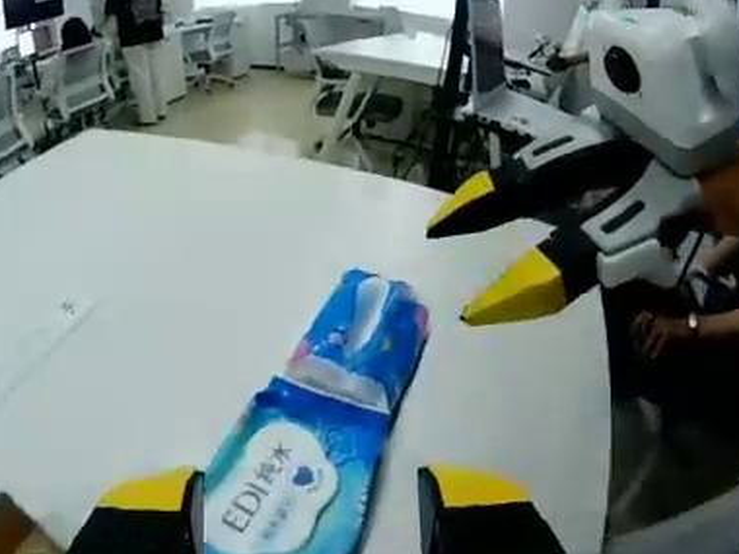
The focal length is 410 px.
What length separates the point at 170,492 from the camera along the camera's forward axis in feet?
0.272

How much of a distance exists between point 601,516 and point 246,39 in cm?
535.7

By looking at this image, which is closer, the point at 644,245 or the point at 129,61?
the point at 644,245

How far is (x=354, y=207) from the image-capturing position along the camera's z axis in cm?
60.3

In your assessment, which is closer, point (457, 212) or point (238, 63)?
point (457, 212)

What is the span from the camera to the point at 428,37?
2.989 metres

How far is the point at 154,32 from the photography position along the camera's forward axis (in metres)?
2.754

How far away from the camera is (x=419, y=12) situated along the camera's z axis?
3.845 meters

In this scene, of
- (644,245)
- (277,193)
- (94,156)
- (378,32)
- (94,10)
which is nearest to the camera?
(644,245)

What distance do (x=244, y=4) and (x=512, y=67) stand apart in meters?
4.281

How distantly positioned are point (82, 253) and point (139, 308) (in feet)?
0.533

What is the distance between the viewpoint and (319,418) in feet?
0.956

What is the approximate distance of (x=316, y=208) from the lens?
589 mm

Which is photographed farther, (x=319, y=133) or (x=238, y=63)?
(x=238, y=63)

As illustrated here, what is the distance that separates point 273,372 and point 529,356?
0.865 feet

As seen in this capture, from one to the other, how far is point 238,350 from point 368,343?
0.133m

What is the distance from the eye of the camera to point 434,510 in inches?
3.59

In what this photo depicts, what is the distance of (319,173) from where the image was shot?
0.680 m

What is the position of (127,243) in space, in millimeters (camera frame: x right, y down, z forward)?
(-324, -47, 484)

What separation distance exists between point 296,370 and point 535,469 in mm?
225

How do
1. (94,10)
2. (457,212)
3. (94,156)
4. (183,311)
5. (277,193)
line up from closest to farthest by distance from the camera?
(457,212), (183,311), (277,193), (94,156), (94,10)

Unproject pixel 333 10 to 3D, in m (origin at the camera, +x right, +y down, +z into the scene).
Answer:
(-0.313, -3.087, 4.036)

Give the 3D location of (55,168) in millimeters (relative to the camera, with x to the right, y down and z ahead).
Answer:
(-661, -244, 669)
